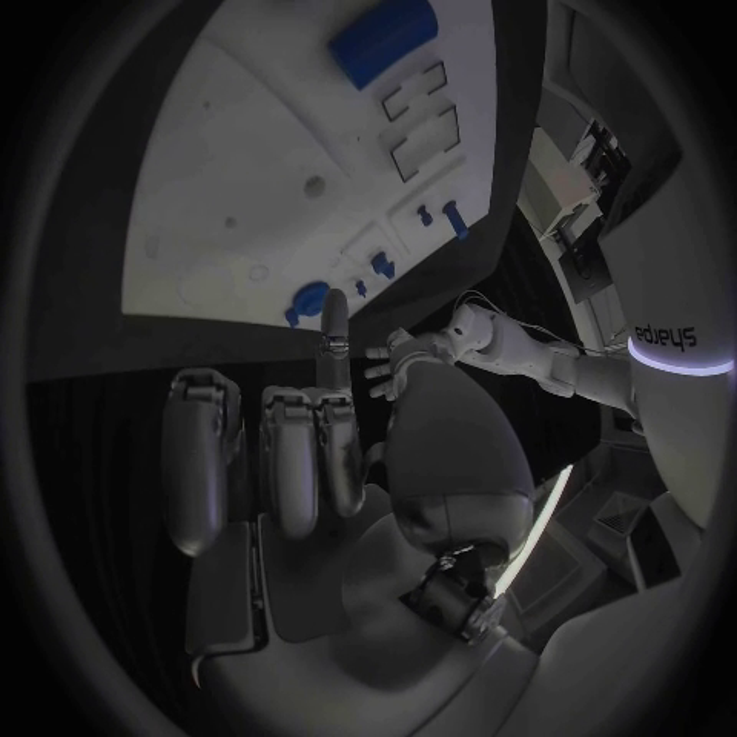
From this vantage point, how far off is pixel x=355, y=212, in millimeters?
~204 mm
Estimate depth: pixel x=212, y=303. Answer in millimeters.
~208 mm
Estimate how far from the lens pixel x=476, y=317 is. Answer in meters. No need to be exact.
~0.40 m
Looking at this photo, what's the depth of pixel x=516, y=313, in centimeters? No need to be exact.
~109 cm
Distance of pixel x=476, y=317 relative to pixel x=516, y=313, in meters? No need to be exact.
~1.03 m
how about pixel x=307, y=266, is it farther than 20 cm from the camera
yes
